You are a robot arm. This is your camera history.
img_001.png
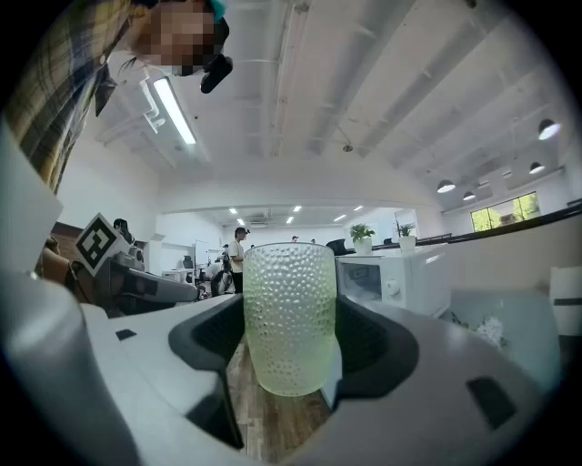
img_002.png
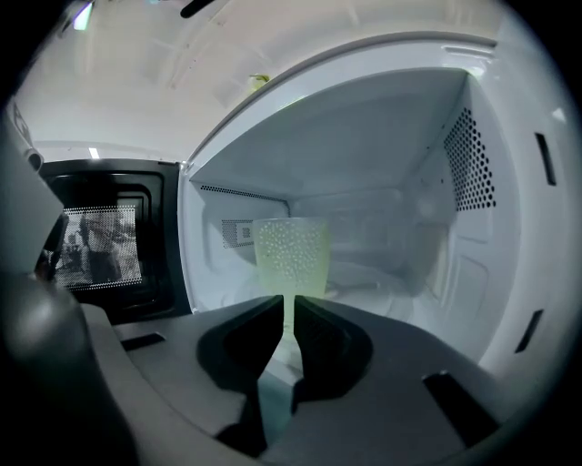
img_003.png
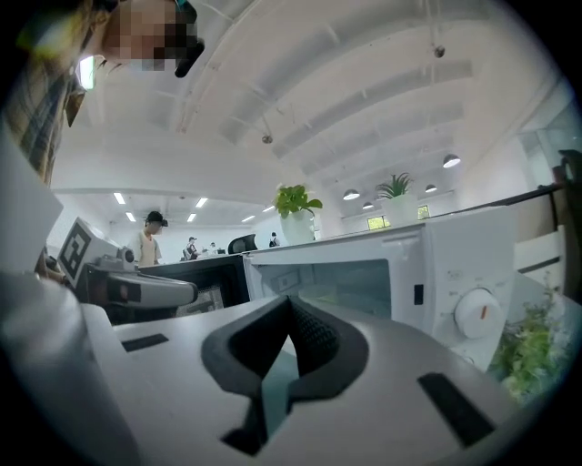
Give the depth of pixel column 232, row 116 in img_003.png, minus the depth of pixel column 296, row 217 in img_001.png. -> -401 cm
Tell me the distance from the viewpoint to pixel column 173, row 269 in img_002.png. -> 16 cm
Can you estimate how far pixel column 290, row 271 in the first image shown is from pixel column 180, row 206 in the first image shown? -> 365 cm
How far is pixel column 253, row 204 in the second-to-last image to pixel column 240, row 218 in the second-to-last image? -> 5 cm
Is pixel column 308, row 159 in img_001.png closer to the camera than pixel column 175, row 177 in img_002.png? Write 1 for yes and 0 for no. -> 0
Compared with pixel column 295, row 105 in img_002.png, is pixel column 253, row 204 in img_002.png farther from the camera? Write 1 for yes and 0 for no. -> 1
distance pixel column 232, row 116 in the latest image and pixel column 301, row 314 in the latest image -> 327 cm
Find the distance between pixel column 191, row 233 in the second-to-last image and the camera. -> 17 cm
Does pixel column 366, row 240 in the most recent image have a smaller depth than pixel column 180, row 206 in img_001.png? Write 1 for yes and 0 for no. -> 1
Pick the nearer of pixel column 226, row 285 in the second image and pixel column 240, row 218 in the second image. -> pixel column 226, row 285 in the second image
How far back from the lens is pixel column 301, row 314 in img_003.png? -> 9 cm
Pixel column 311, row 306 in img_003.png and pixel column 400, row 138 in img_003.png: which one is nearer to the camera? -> pixel column 311, row 306 in img_003.png
